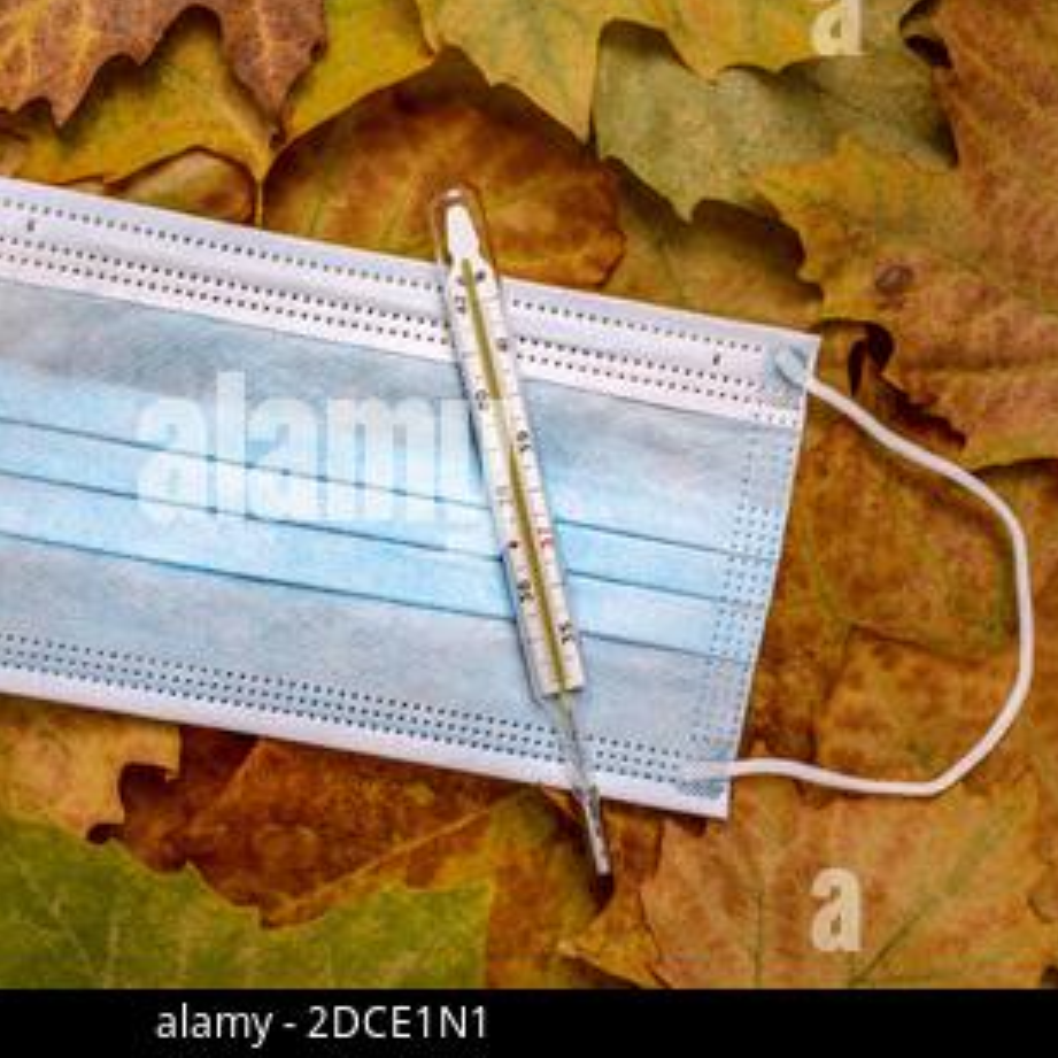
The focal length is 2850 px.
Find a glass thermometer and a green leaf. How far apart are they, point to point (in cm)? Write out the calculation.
Glass thermometer: at (518, 494), depth ≈ 55.2 cm
Green leaf: at (167, 925), depth ≈ 53.3 cm
Offset across the image ≈ 10.5 cm
Depth offset = 55.2 - 53.3 = 1.9 cm
Total distance = sqrt(offset across the image^2 + depth offset^2) = sqrt(10.5^2 + 1.9^2) = 10.7 cm
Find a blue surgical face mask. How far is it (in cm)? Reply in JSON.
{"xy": [311, 497], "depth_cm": 55.3}
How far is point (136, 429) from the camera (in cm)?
55.1
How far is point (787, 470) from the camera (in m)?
0.562
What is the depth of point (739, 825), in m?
0.555
